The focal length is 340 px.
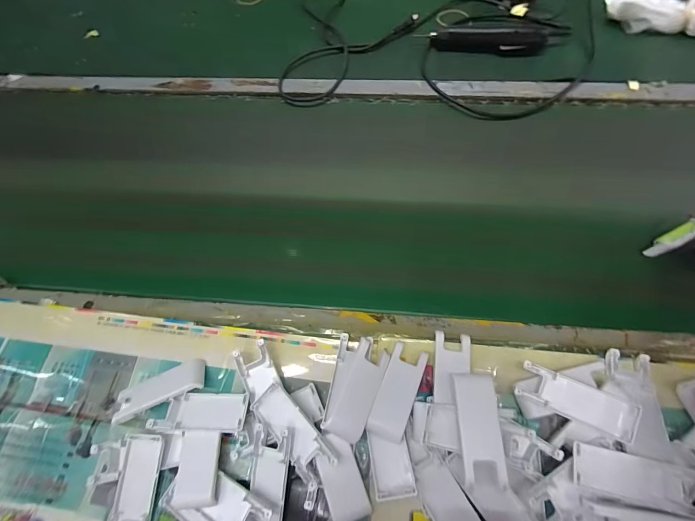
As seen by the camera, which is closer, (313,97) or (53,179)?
(313,97)

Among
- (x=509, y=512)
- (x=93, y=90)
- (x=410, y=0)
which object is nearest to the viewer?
(x=509, y=512)

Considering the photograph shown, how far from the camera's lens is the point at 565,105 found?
594 millimetres

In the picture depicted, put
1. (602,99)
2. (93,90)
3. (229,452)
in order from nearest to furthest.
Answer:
(229,452)
(602,99)
(93,90)

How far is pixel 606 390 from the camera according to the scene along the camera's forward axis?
343mm

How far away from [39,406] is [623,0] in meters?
1.107

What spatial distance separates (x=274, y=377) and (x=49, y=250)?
1.083m

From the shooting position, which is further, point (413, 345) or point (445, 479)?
point (413, 345)

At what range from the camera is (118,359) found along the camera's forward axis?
1.343 ft

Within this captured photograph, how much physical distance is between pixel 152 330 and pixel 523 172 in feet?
2.323

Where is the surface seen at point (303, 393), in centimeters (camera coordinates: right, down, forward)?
(-4.9, 15.0, 37.5)

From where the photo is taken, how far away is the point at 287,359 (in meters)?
0.401

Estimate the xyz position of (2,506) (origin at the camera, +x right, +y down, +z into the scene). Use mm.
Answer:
(-358, 256, 340)

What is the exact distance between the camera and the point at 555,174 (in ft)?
2.179

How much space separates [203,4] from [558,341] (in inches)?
36.37

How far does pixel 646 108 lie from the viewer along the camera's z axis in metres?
0.584

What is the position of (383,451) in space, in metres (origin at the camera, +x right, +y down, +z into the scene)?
(0.037, 0.194, 0.335)

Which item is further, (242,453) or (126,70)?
(126,70)

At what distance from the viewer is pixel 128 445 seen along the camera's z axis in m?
0.351

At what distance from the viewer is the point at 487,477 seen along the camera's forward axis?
1.086 ft

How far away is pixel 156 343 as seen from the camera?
41.7 cm

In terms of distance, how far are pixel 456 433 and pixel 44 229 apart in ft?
4.055

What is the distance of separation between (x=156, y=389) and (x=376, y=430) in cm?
25.3
